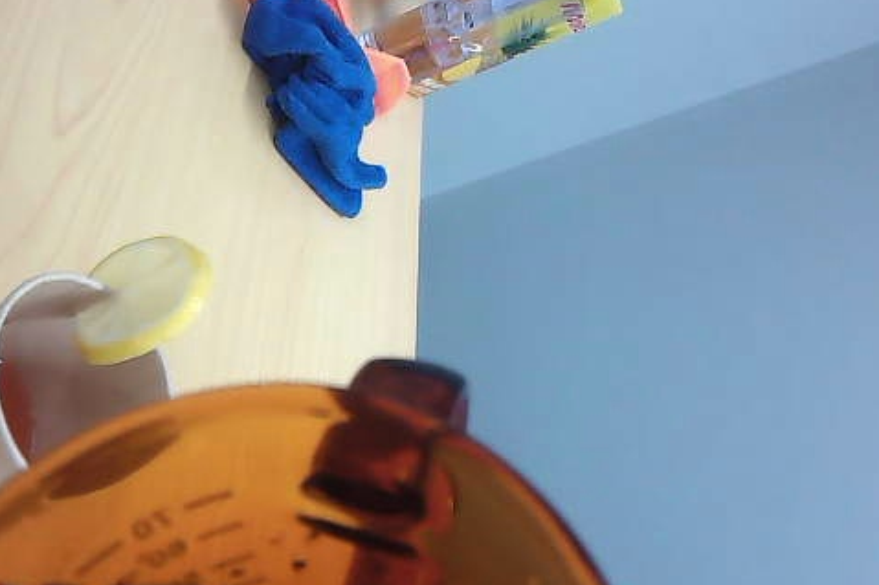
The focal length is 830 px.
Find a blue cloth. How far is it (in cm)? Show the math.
Position in the image: (314, 66)
Edge pixels: (272, 116), (375, 83)
Size in the image = sqrt((375 - 272)^2 + (116 - 83)^2) = 108 px
Actual size: about 8.0 cm
Distance = focal length * actual size / size in the image = 830 * 8.0 / 108 = 61.5 cm
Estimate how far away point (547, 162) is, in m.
2.444
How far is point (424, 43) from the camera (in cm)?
80.5
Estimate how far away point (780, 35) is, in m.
2.104
